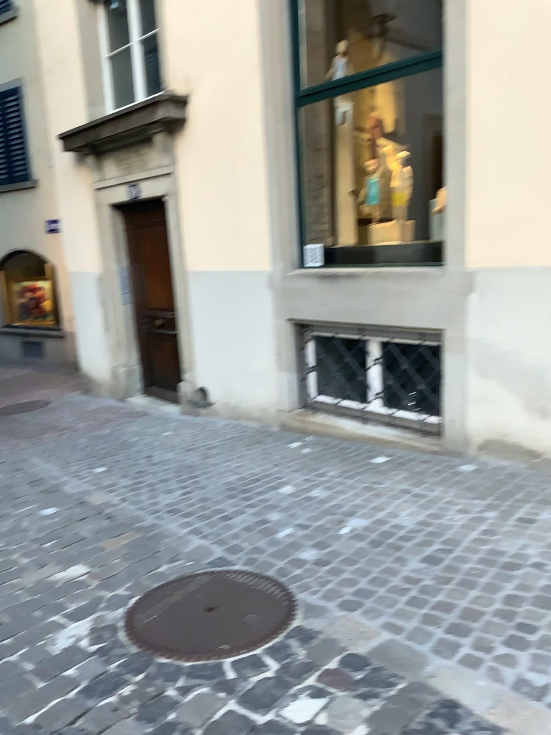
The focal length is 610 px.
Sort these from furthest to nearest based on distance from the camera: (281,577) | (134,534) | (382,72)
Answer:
(382,72), (134,534), (281,577)

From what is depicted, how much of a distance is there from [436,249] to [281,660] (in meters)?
2.80

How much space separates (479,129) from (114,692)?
11.3ft

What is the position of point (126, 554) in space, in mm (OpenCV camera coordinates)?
(-785, 1032, 3240)

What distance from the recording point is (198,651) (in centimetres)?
232

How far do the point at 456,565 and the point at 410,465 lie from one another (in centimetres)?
142

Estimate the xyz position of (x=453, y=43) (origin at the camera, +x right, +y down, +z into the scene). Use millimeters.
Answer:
(1075, -1897, 3668)

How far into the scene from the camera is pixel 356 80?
442cm

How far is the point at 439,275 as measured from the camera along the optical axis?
158 inches

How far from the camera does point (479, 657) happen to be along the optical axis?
7.01ft

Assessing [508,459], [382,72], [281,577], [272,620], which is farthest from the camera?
[382,72]

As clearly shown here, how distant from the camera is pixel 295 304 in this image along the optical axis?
4984 mm

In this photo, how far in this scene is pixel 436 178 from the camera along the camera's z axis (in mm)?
3986

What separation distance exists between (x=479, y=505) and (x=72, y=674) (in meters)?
2.21

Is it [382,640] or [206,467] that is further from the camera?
[206,467]

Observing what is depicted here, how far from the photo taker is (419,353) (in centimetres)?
430

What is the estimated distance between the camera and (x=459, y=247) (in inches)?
151

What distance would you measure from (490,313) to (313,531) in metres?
1.73

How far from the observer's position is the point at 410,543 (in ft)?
9.96

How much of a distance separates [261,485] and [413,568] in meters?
1.52

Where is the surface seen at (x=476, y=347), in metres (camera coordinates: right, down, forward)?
(1.29, -0.08, 3.89)

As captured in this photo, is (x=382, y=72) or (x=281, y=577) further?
(x=382, y=72)
